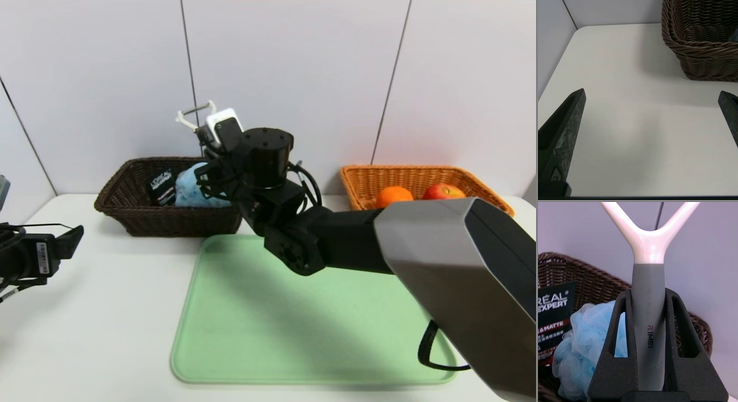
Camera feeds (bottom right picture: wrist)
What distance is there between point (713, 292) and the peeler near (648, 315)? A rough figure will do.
They're about 16cm apart.

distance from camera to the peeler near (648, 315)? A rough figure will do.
It's 11cm away.

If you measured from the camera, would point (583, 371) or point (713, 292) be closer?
Point (583, 371) sits closer.

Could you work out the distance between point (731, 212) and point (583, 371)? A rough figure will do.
roughly 22cm

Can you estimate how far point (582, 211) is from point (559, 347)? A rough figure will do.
They're about 19cm apart.

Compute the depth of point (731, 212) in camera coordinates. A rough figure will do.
Approximately 20cm.

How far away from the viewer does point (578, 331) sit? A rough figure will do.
Close to 20cm.

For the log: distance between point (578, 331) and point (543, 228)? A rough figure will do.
Looks like 23cm.

